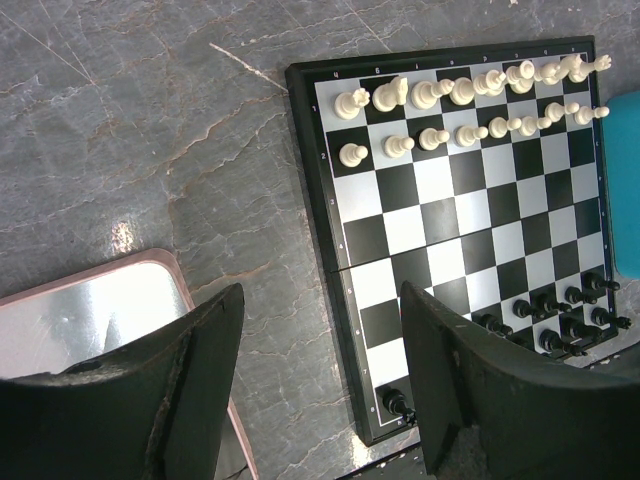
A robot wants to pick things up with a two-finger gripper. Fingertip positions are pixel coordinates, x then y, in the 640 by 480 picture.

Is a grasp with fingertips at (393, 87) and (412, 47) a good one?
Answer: No

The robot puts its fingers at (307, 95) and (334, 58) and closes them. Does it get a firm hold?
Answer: No

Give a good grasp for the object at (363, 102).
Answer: [[328, 91], [367, 119]]

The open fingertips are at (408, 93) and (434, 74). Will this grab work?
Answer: Yes

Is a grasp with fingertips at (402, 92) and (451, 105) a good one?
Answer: No

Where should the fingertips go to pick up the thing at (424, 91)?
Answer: [[415, 69], [434, 118]]

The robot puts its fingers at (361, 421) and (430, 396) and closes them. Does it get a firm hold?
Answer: Yes

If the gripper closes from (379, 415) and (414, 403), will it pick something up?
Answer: Yes

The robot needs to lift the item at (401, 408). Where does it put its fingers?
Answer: [[376, 417], [417, 402]]

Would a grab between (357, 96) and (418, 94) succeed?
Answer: No

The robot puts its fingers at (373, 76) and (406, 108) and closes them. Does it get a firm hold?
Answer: Yes

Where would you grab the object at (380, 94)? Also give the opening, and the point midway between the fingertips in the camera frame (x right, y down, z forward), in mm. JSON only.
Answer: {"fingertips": [[375, 76], [394, 120]], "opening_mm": 32, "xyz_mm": [41, -98, 269]}

